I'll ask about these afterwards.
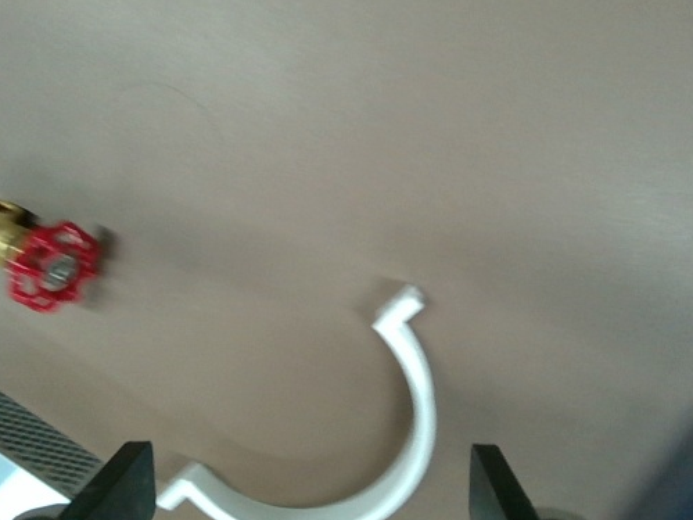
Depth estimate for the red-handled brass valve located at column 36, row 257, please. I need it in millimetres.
Around 271 millimeters.
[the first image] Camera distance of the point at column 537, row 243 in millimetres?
Roughly 288 millimeters.
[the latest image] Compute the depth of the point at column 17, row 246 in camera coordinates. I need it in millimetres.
Maybe 291 millimeters.
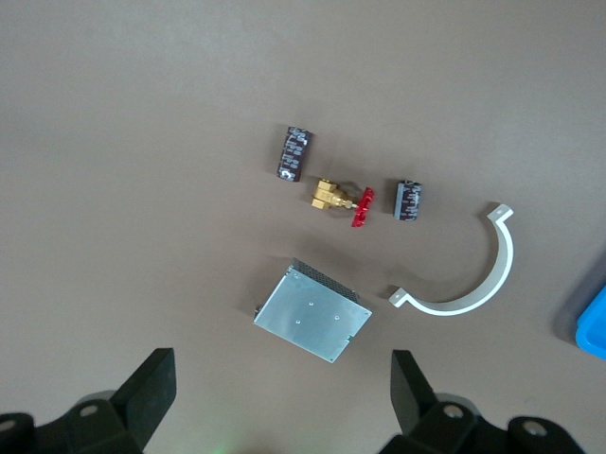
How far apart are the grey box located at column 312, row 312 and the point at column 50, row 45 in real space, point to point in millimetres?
Roughly 443 millimeters.
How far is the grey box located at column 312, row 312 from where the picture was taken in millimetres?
492 millimeters from the camera.
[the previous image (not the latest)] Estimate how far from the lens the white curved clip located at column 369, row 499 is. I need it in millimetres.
Its depth is about 314 millimeters.
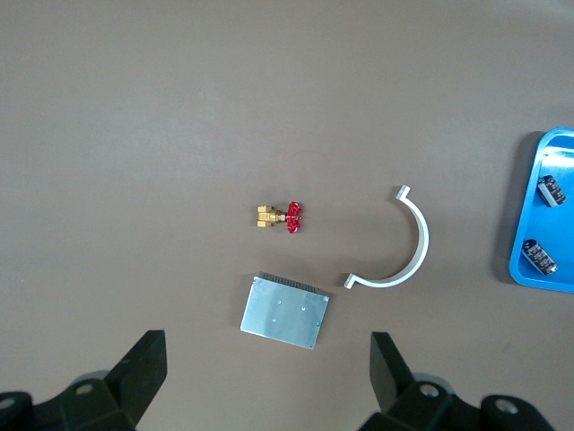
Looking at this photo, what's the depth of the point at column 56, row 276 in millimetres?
The camera is 618 millimeters from the point at column 56, row 276.
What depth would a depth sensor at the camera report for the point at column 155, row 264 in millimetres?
It's roughly 615 millimeters from the lens.
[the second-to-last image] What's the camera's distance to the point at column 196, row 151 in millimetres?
455 millimeters, roughly.
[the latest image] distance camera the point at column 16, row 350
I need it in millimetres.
The camera is 635 millimeters from the point at column 16, row 350.
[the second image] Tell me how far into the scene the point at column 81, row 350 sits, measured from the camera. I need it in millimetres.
Maybe 544 millimeters.
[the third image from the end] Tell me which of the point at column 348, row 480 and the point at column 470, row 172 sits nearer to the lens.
The point at column 470, row 172 is closer to the camera.
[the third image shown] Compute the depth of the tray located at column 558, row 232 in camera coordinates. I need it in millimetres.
That's 597 millimeters.
